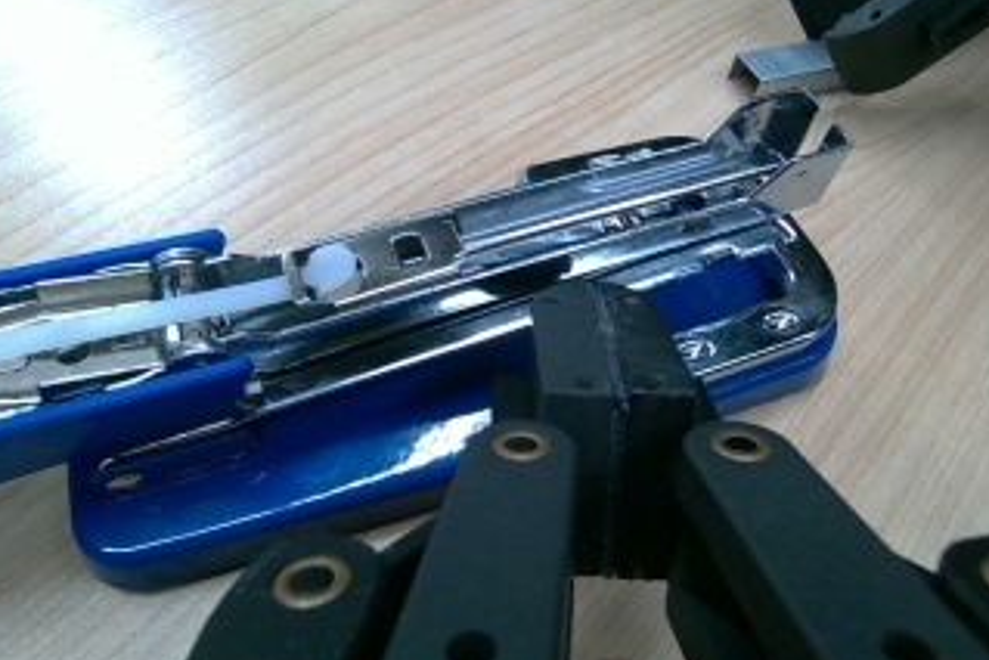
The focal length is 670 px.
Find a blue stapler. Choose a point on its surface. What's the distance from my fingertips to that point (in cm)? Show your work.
Where the fingertips would meet: pixel (582, 370), depth ≈ 11.2 cm
Blue stapler: pixel (172, 376), depth ≈ 8.5 cm
Ahead = object depth − fingertip depth = 8.5 − 11.2 = -2.7 cm
Right of the fingertips ≈ -5.4 cm
Down from the fingertips ≈ -0.1 cm
Total distance = √(ahead² + right² + down²) = √((-2.7)² + (-5.4)² + (-0.1)²) = 6.0 cm
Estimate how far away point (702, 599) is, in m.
0.069
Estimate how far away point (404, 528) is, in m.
0.105
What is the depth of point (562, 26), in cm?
19.1
